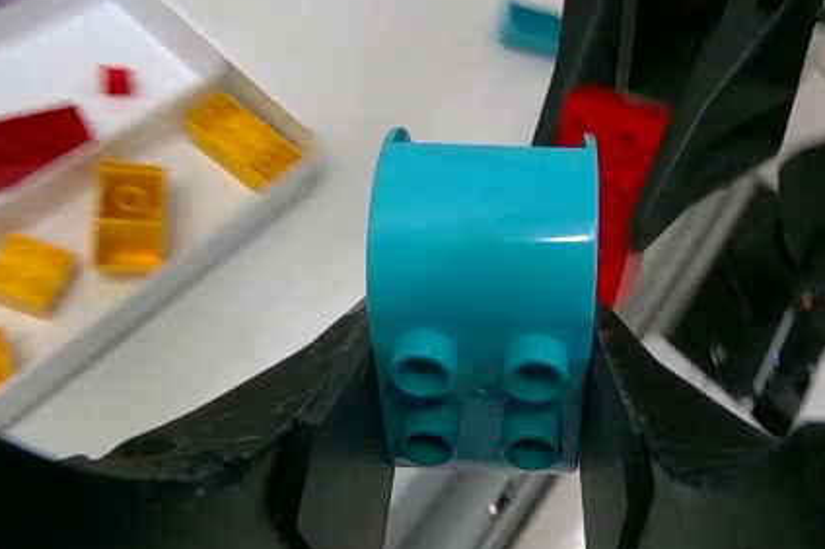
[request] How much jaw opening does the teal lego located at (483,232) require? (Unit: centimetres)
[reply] about 3.3 cm
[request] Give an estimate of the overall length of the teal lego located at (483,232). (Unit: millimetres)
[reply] about 54 mm
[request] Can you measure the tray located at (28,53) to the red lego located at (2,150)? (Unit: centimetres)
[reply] about 8.6 cm
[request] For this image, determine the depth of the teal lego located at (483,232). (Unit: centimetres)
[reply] about 10.9 cm
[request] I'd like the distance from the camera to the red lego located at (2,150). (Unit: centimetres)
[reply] about 38.7 cm
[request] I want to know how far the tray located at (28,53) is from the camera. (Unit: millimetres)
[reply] about 442 mm
